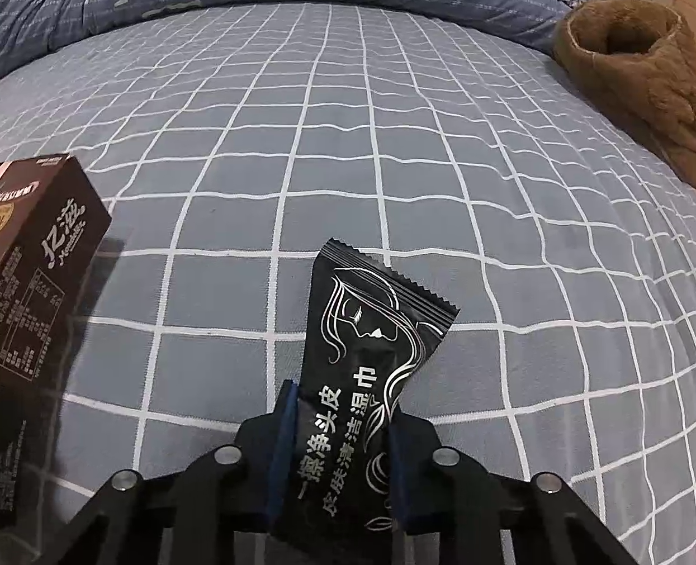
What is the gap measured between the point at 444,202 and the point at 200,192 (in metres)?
0.130

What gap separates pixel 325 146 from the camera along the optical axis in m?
0.199

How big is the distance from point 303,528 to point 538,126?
13.94 inches

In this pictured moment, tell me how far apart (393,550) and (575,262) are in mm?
174

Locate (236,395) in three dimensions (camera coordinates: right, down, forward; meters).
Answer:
(-0.040, 0.040, 0.113)

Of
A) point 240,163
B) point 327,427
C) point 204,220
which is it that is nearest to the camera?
point 327,427

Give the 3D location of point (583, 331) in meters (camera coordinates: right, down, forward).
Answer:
(0.119, 0.022, 0.144)

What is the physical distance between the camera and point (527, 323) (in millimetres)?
142

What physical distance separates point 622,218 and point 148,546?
32.3 centimetres

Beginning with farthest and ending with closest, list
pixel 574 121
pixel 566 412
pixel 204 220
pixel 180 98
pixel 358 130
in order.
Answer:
pixel 574 121
pixel 180 98
pixel 358 130
pixel 204 220
pixel 566 412

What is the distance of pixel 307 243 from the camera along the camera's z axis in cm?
15.3

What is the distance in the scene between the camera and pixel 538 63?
45.7cm

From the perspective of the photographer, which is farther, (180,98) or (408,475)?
(180,98)

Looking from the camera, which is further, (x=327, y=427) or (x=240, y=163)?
(x=240, y=163)

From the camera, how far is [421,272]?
0.148 m

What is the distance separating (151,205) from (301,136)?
10.1cm

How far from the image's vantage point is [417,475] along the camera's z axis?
70 millimetres

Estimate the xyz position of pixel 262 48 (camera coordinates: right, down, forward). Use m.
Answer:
(-0.097, -0.275, 0.327)

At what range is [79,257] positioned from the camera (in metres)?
0.108

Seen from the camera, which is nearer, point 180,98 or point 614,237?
point 614,237

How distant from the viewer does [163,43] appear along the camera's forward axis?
0.365 meters

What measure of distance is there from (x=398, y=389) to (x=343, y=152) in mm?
146

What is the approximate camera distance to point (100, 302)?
12.6 centimetres
